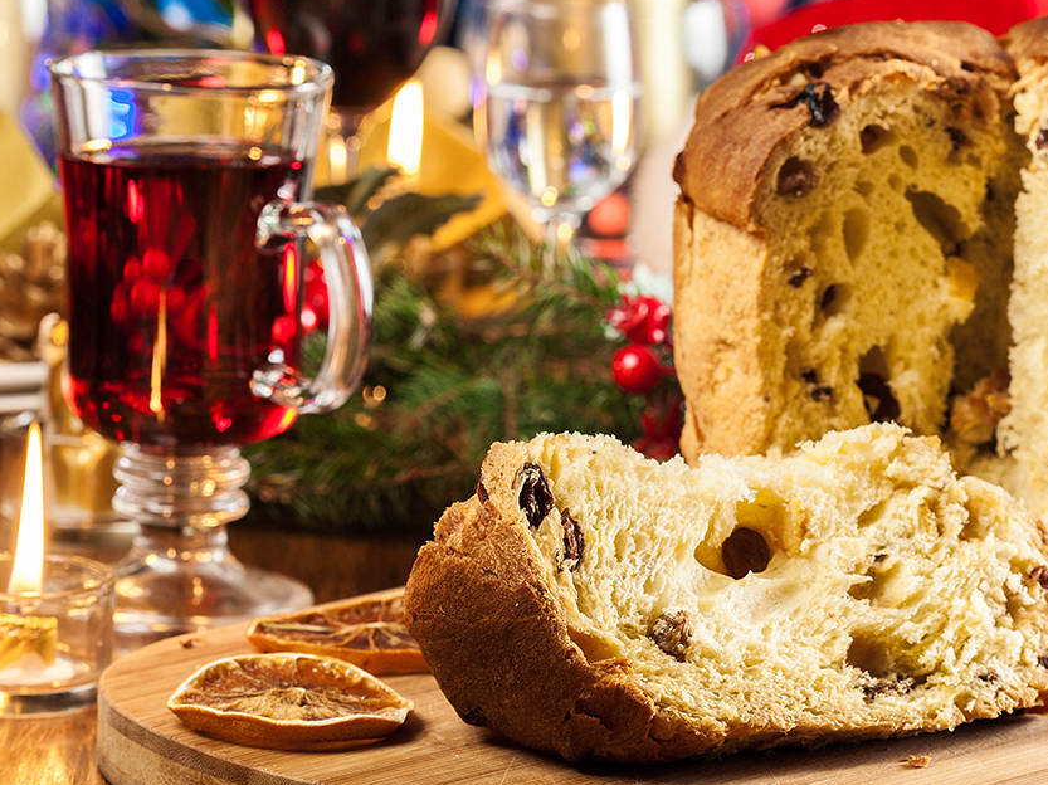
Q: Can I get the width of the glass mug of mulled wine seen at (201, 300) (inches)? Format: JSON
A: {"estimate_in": 2.9}
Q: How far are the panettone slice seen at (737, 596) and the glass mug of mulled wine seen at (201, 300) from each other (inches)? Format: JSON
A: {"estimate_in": 6.4}
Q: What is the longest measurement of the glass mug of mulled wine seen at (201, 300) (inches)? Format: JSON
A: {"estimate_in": 5.6}
